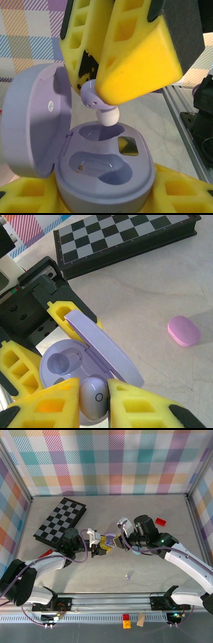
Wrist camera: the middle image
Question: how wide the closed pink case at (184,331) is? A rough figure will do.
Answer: Roughly 6 cm.

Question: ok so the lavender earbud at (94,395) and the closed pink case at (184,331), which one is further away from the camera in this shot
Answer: The closed pink case is further away.

